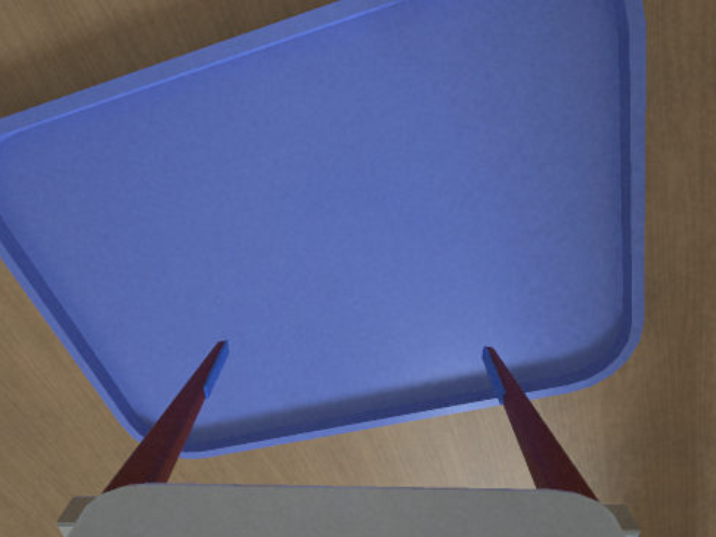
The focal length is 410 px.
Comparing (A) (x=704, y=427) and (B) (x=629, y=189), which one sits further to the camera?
(A) (x=704, y=427)

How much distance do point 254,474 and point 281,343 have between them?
110 mm

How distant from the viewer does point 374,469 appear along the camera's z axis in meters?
0.256

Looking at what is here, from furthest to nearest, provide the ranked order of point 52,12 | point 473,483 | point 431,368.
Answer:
point 473,483 > point 431,368 > point 52,12

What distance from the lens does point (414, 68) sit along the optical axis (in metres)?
0.156

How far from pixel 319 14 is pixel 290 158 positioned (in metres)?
0.054

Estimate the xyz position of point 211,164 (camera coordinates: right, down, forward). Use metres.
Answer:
(-0.063, -0.045, 0.176)

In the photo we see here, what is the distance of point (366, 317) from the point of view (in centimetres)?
20.5

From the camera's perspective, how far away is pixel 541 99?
0.158m

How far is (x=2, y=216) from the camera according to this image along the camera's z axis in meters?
0.192

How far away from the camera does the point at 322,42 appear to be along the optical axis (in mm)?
154

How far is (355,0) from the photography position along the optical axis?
14.2 cm

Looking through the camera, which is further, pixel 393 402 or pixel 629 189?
pixel 393 402

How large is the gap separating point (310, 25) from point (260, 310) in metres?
0.128

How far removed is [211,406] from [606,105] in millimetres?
244

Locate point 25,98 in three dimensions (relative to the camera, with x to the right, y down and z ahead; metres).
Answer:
(-0.138, -0.071, 0.172)

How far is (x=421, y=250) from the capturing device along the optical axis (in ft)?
0.616

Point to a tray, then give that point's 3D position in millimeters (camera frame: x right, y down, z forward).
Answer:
(343, 213), at (-7, -25, 182)
